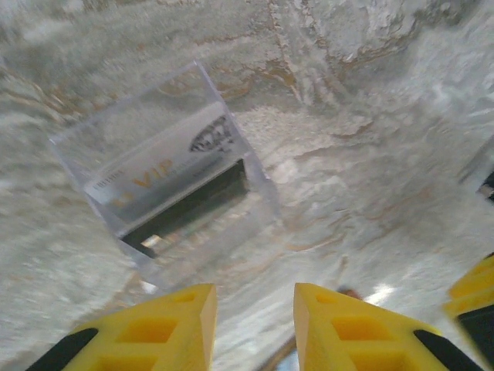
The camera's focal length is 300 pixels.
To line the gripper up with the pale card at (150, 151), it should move six centimetres left and one centimetre up.
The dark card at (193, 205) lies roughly twelve centimetres from the fingertips.
